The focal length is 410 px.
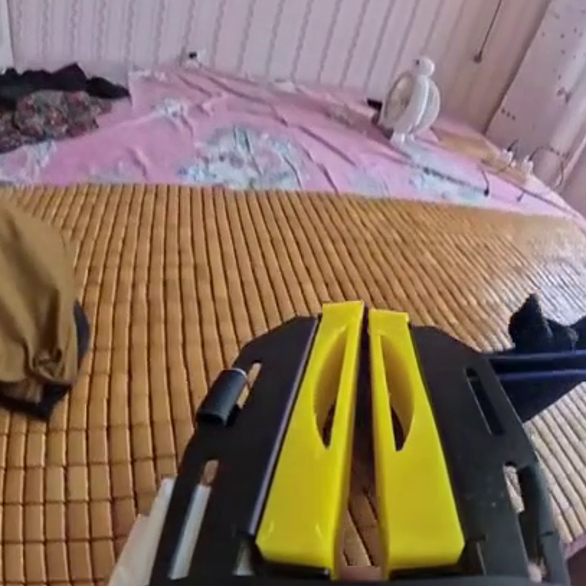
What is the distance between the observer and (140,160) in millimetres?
1022

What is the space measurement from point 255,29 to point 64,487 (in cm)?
212.0

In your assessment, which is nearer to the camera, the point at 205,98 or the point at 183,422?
the point at 183,422

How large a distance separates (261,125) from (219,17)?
0.94 m

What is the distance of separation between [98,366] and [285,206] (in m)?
0.58

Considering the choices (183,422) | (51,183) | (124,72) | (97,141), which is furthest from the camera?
(124,72)

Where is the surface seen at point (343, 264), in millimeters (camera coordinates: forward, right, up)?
(822, 101, 59)

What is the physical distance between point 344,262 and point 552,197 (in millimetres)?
1199

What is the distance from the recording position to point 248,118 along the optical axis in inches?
55.30

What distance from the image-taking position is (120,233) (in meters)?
0.77

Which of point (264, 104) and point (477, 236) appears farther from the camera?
point (264, 104)

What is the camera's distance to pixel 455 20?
1.89 meters

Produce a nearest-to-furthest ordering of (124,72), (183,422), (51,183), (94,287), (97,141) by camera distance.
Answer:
1. (183,422)
2. (94,287)
3. (51,183)
4. (97,141)
5. (124,72)

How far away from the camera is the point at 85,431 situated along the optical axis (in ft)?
1.52

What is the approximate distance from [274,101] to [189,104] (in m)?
0.38

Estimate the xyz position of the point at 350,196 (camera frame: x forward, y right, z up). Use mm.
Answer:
(1059, 149, 258)

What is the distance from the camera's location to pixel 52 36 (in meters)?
1.66

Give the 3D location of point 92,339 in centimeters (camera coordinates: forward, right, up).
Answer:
(57.2, -29.9, -6.5)

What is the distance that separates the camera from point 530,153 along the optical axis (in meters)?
1.95

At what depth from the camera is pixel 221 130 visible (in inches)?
50.50

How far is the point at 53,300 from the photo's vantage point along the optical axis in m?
0.51

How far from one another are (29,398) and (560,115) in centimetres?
249.8

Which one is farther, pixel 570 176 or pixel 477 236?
pixel 570 176
